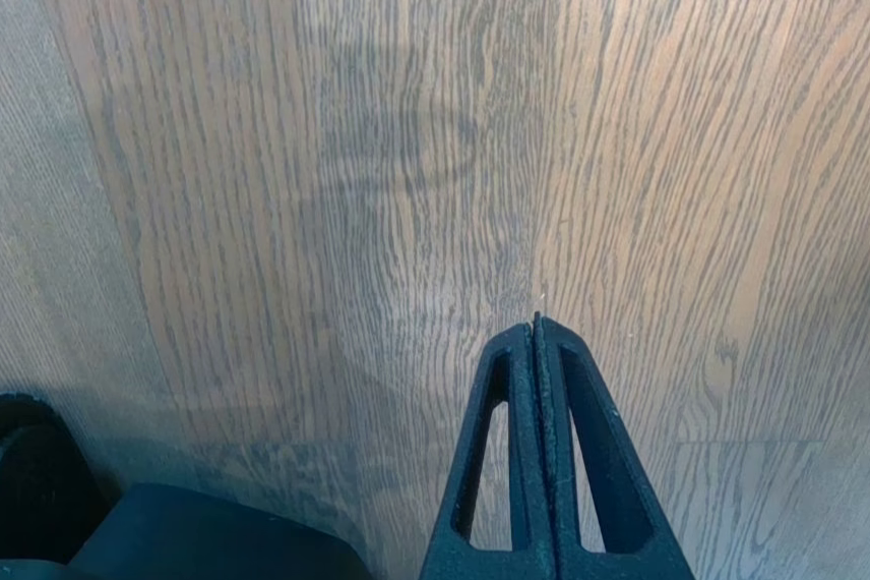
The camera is 0.375 metres above the floor.
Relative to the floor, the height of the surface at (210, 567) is 0.083 metres.
